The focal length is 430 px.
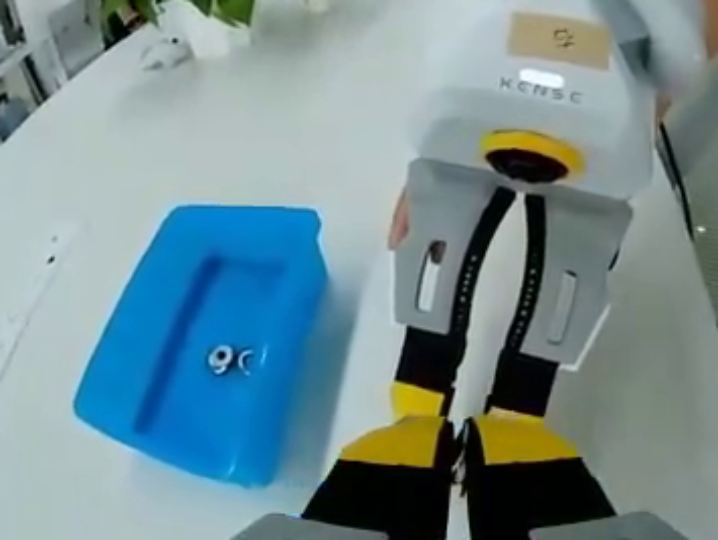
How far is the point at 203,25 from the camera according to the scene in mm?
599

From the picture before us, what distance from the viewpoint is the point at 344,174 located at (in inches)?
14.53

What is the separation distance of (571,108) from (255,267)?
0.870ft

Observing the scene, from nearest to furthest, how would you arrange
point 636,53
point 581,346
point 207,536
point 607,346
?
point 636,53
point 581,346
point 207,536
point 607,346

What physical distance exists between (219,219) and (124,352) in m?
0.12

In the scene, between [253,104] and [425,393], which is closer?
[425,393]

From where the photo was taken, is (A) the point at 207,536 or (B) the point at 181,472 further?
(B) the point at 181,472

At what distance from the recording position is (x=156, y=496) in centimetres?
21.6

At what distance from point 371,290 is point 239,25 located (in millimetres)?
522

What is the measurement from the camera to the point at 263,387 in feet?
0.69

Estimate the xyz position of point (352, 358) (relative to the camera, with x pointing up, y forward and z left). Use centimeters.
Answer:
(-5.4, 25.6, 0.5)

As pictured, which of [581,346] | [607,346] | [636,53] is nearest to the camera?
[636,53]

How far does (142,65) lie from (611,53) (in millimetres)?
865

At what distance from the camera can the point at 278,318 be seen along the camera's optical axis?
22.8 centimetres

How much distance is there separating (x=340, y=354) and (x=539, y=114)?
0.658ft

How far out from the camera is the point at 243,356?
0.27m

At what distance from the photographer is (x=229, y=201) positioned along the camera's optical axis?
1.230 feet

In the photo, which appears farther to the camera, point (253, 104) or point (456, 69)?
point (253, 104)

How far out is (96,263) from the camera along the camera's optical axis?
0.36 meters

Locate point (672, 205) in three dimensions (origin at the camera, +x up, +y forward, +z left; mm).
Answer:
(49, 277, -254)

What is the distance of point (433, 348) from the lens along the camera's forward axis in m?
0.16

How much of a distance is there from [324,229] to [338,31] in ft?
1.52

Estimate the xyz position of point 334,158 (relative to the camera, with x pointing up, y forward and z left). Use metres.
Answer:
(0.102, 0.388, 0.025)
